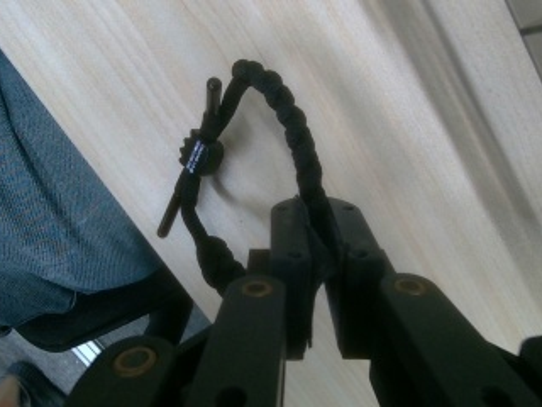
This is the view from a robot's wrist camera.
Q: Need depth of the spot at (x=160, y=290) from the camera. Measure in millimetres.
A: 331 millimetres.
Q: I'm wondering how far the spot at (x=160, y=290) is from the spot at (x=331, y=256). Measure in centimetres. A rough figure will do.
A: 28 centimetres or so.
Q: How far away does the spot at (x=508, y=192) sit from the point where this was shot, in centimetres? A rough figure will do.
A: 13 centimetres, roughly.
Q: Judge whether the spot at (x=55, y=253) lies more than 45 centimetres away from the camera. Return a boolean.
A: false
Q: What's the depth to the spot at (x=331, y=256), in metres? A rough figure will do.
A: Its depth is about 0.09 metres.
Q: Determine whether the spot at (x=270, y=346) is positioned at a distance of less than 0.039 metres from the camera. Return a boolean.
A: false
